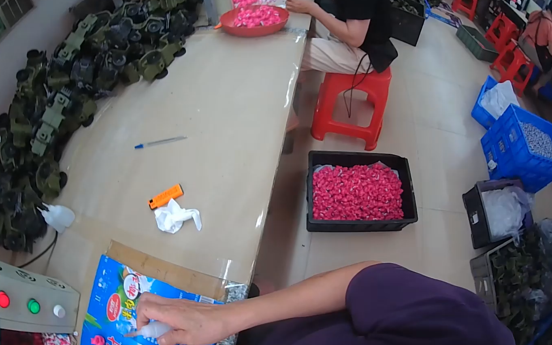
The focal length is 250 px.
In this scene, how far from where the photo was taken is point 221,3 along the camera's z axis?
79.7 cm

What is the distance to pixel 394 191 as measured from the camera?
1178 millimetres

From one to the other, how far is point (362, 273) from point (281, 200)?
91.6cm

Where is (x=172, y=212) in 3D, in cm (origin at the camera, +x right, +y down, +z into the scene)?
(-20.2, 8.1, 45.6)

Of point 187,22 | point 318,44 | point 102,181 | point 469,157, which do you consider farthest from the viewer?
point 469,157

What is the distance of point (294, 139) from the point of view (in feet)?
4.88

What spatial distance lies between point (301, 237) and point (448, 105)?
1.67m

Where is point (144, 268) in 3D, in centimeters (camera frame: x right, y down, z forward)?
(-25.9, 19.2, 41.6)

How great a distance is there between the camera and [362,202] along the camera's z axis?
3.771 feet

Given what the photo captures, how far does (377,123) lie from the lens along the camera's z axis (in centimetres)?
125.3

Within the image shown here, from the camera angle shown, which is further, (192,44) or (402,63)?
(402,63)

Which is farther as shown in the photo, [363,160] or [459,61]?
[459,61]

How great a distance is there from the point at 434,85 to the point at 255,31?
6.495ft

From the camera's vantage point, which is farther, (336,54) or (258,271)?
(258,271)

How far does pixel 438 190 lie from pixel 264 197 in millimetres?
1311

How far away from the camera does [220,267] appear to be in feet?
1.38

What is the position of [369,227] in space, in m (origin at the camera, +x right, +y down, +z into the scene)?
(0.440, 0.260, 1.091)

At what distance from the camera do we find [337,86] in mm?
1080

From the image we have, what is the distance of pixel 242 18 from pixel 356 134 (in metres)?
0.85

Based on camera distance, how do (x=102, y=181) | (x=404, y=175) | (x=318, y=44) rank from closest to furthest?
(x=102, y=181) → (x=318, y=44) → (x=404, y=175)

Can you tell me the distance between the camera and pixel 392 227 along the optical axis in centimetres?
110.9

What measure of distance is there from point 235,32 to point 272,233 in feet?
2.94

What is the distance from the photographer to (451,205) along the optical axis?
4.127 ft
